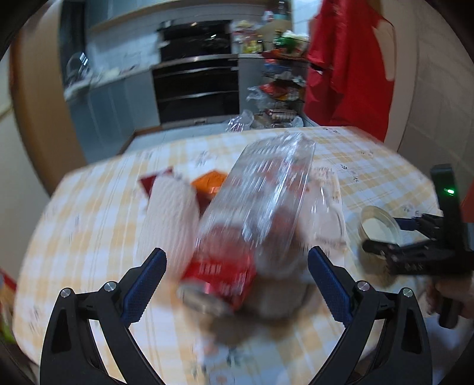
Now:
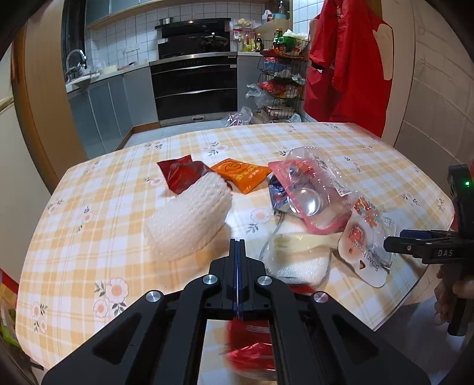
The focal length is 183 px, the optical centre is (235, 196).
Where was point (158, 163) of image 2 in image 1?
[141, 178]
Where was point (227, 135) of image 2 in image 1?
[218, 143]
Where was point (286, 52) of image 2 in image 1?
[286, 53]
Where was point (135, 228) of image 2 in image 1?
[117, 242]
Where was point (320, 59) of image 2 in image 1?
[318, 60]
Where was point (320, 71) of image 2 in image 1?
[320, 72]
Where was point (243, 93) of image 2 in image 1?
[245, 96]
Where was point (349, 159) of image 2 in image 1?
[346, 167]
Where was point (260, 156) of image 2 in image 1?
hidden
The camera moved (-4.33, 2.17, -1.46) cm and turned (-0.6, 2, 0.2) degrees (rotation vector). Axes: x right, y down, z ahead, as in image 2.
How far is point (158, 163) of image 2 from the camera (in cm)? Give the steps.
Match in image 1: (141, 178)
Lens distortion: too large to triangulate
Depth by eye ~ 30.3 cm
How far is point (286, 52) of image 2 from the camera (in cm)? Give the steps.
Match in image 1: (286, 53)
Lens distortion: too large to triangulate
Depth by eye ~ 102.8 cm
